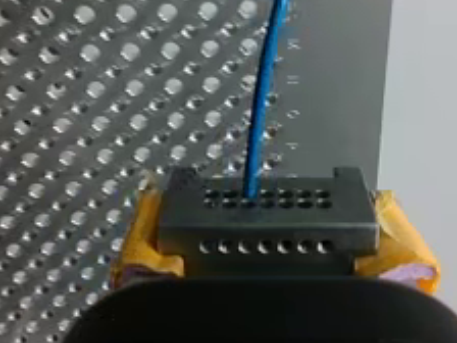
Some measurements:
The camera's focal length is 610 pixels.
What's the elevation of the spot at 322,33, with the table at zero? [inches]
0.0
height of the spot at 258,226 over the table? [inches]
7.9
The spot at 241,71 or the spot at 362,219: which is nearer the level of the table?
spot at 241,71
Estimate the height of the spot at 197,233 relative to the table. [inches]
7.9
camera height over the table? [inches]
11.6
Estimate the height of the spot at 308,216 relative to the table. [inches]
7.9
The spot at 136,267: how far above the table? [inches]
8.0
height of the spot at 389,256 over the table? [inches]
8.1
